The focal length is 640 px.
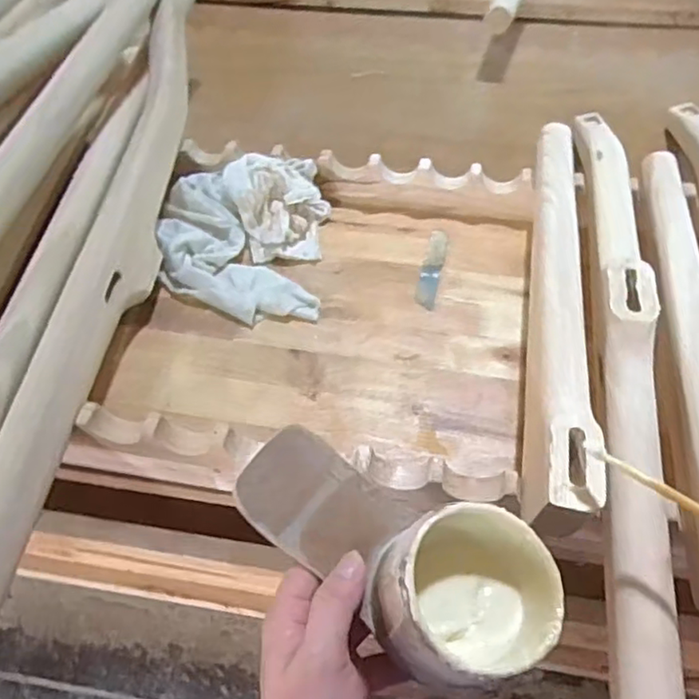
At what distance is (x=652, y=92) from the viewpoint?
0.798 m

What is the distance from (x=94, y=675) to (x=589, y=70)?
35.54 inches

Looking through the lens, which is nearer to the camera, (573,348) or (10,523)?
(10,523)

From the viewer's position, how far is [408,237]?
0.625 meters

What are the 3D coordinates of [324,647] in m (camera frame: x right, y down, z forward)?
(-0.012, 0.137, 0.293)

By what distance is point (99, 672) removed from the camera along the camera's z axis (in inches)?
22.55

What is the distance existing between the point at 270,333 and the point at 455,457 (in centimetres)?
19.2

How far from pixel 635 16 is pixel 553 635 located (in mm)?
913

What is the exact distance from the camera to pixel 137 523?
1.776 ft

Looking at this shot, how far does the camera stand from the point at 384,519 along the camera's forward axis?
351 millimetres

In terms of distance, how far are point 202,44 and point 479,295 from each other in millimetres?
621

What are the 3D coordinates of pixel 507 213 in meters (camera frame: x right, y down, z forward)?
(0.152, -0.131, 0.613)

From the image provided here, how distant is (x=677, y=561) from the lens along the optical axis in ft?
1.308

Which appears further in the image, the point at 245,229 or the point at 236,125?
the point at 236,125

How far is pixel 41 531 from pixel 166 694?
0.179m

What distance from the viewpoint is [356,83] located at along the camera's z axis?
0.861m

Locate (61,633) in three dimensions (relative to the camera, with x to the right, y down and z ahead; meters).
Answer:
(-0.269, 0.265, 0.595)

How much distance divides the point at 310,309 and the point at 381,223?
13.7 centimetres

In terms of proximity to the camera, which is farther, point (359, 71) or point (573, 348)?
point (359, 71)

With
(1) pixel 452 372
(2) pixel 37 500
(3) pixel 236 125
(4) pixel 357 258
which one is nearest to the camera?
(2) pixel 37 500

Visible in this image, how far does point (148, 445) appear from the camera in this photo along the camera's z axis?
448 mm

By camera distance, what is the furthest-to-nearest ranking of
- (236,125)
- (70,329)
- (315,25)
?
1. (315,25)
2. (236,125)
3. (70,329)

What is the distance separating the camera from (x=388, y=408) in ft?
1.660
